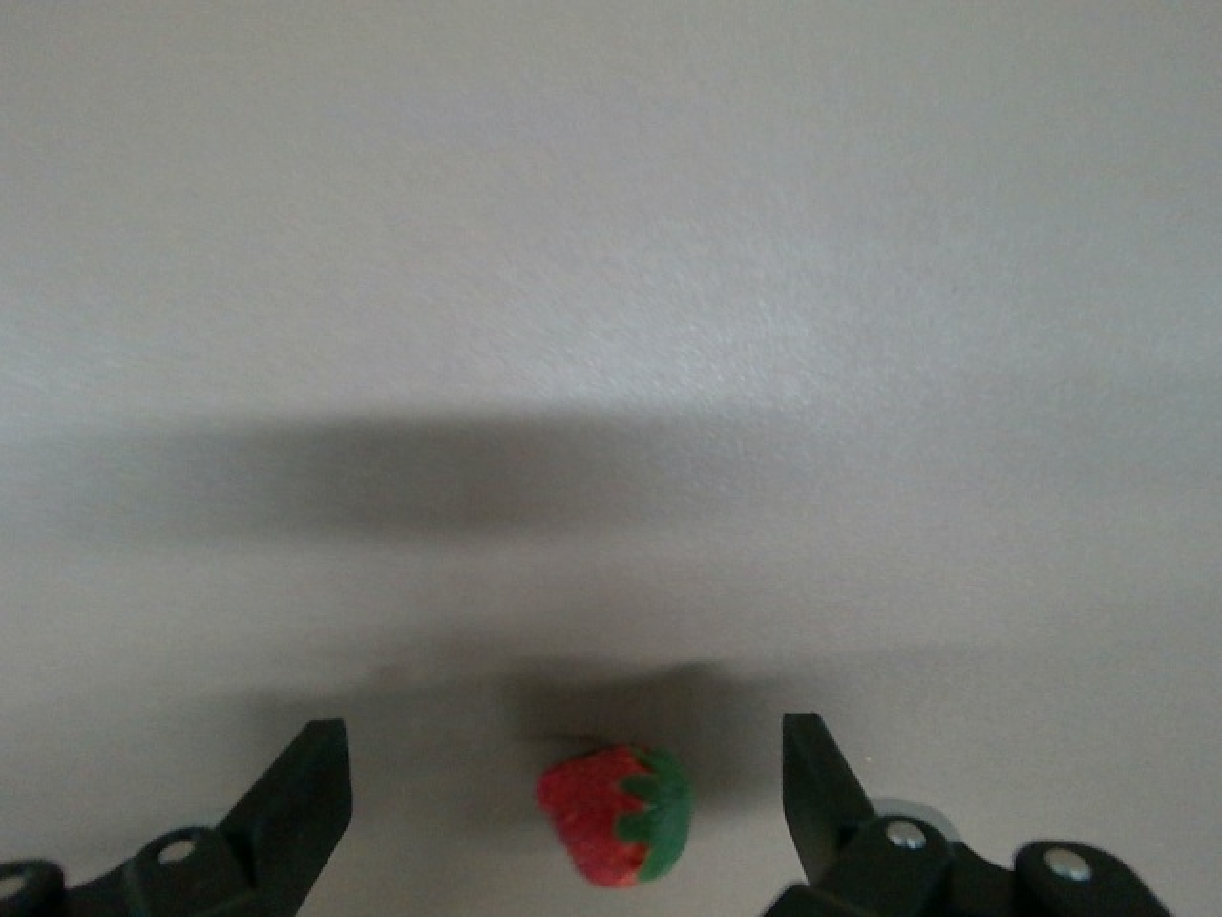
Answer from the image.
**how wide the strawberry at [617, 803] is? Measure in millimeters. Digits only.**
31

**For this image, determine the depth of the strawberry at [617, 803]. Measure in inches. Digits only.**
6.5

